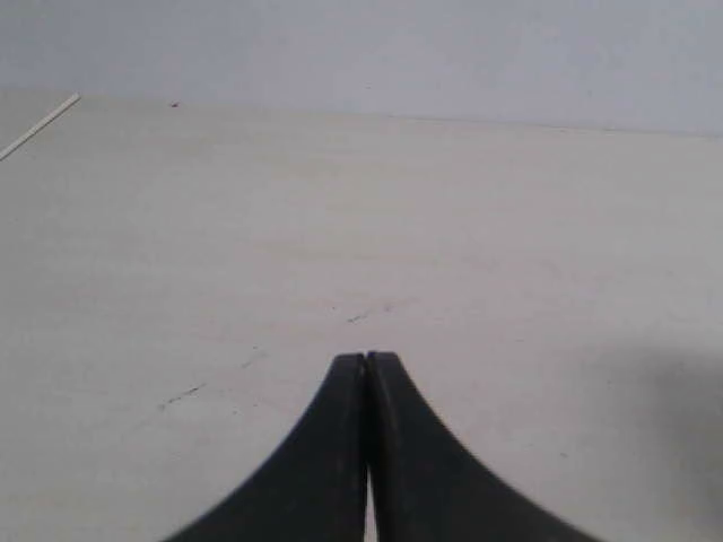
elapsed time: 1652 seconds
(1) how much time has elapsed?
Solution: 1652 seconds have elapsed.
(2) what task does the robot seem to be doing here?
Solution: no clear task is visible, since the gripper is just over a mostly bare surface.
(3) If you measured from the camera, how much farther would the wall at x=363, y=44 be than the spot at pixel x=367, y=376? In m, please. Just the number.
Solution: 0.511
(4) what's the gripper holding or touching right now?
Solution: it isn't holding anything.
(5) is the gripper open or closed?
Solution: closed, or very nearly
